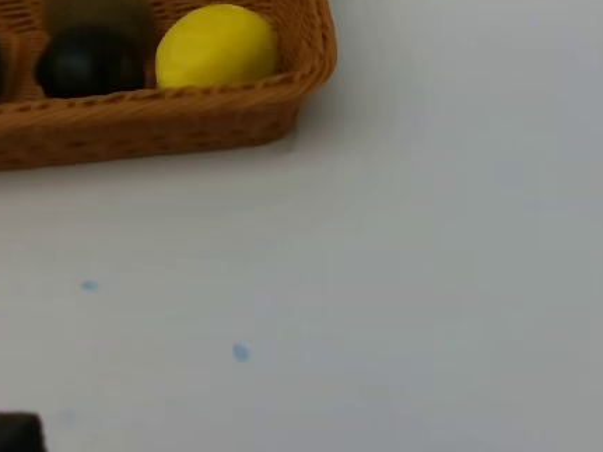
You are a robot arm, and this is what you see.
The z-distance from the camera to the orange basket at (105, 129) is 51.3 cm.
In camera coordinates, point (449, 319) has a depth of 45.5 cm.
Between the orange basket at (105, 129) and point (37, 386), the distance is 15.7 cm.
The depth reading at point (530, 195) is 51.3 cm.
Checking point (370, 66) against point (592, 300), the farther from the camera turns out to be point (370, 66).
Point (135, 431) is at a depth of 42.5 cm.
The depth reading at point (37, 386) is 44.9 cm.
